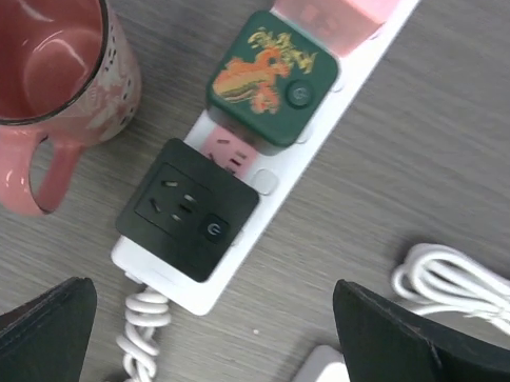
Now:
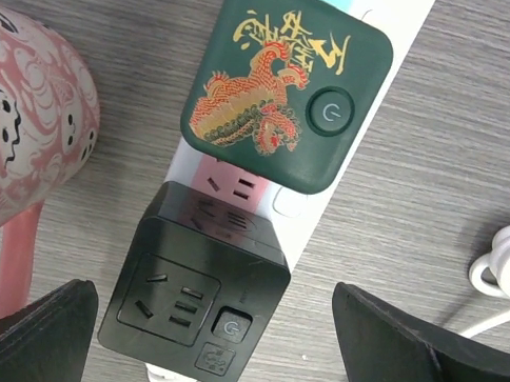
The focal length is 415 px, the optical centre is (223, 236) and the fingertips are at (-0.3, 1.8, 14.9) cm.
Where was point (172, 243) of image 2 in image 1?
[186, 160]
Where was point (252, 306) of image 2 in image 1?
[230, 216]
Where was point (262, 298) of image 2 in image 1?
[239, 210]
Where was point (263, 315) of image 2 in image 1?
[237, 224]
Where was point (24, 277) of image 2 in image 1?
[63, 187]
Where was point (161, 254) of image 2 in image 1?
[177, 166]
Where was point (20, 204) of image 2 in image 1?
[92, 113]
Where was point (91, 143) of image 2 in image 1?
[129, 116]
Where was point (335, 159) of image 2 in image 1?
[298, 125]
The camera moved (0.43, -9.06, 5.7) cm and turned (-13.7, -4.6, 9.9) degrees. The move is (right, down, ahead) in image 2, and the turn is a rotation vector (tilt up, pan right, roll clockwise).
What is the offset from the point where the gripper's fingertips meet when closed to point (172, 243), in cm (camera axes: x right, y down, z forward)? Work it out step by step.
Same point in image 1: (186, 160)
Lens distortion: small
Corrected for the turn = (186, 160) rotated by (13.7, 4.6, -9.9) degrees = (196, 57)
Parallax in y = 57 - 243 = -186 px
Pixels from centre = 57 - 236 = -179 px
Depth = (focal length * move down - pixels from centre * move ahead) / parallax = (415 * (-9.06) - (-179) * 5.7) / (-186) = (-3759.9 - (-1020.3)) / (-186) = -2739.6 / (-186) = 14.7 cm
Right of the camera = (x - centre x) * depth / focal length = (172 - 223) * 14.7 / 415 = -1.8 cm
Down from the camera = (y - centre y) * depth / focal length = (243 - 236) * 14.7 / 415 = 0.2 cm
Offset = (right, down, depth) - fingertips = (-1.8, 0.2, 14.7) - (-0.3, 1.8, 14.9) = (-1.5, -1.6, -0.2) cm
Between the fingers? maybe
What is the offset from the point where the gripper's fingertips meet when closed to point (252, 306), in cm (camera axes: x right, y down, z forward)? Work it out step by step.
Same point in image 1: (230, 216)
Lens distortion: small
Corrected for the turn = (230, 216) rotated by (13.7, 4.6, -9.9) degrees = (252, 110)
Parallax in y = 110 - 306 = -196 px
Pixels from centre = 110 - 236 = -126 px
Depth = (focal length * move down - pixels from centre * move ahead) / parallax = (415 * (-9.06) - (-126) * 5.7) / (-196) = (-3759.9 - (-718.2)) / (-196) = -3041.7 / (-196) = 15.5 cm
Right of the camera = (x - centre x) * depth / focal length = (252 - 223) * 15.5 / 415 = 1.1 cm
Down from the camera = (y - centre y) * depth / focal length = (306 - 236) * 15.5 / 415 = 2.6 cm
Offset = (right, down, depth) - fingertips = (1.1, 2.6, 15.5) - (-0.3, 1.8, 14.9) = (1.4, 0.8, 0.6) cm
Between the fingers? yes
